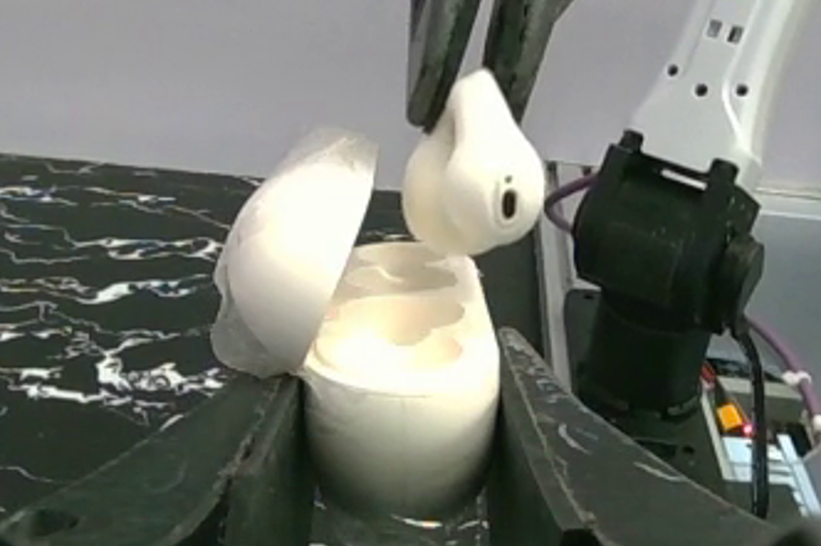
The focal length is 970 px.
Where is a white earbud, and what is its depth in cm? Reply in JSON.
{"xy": [473, 176], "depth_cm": 11.6}
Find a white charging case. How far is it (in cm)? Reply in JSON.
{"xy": [382, 329], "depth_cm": 11.9}
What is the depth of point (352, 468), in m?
0.111
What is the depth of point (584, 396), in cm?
53.5
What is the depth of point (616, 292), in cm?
49.3
